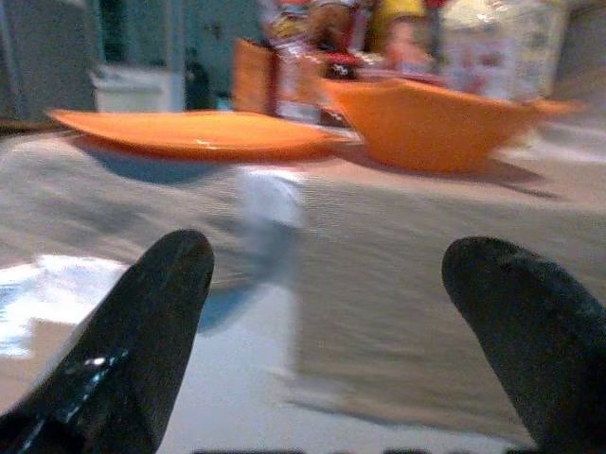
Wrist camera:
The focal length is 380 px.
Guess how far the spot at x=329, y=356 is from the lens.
316 millimetres
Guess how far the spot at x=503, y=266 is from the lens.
79 millimetres
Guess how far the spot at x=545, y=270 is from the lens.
73 millimetres
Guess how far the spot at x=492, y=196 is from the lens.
247 millimetres
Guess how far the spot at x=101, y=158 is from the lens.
274 millimetres
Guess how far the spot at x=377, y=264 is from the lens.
271 millimetres
